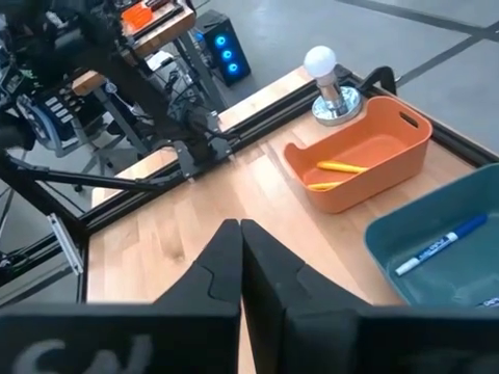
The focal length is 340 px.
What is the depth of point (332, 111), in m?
0.694
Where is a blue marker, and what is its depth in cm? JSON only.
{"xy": [475, 222], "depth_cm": 43.3}
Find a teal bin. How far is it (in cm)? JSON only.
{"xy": [488, 264], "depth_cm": 40.4}
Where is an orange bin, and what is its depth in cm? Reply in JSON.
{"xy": [381, 144], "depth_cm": 60.1}
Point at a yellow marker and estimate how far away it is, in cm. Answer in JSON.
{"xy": [327, 165], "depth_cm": 61.6}
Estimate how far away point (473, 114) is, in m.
1.594
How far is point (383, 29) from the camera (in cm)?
244.9
